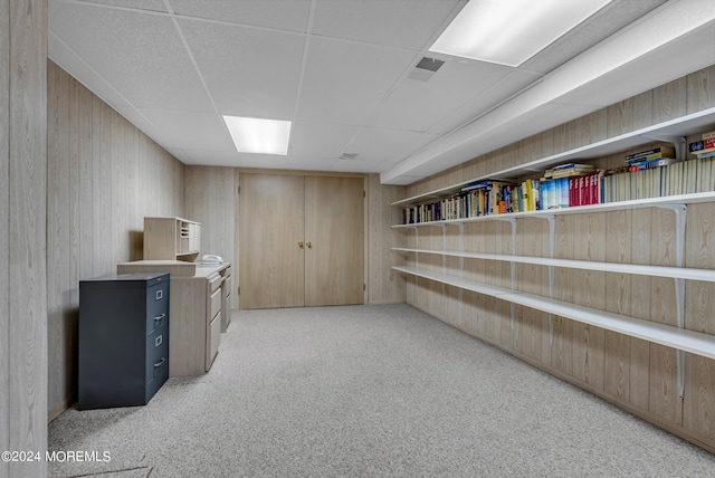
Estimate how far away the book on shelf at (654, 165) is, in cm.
184.2
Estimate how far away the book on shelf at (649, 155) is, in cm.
182.5
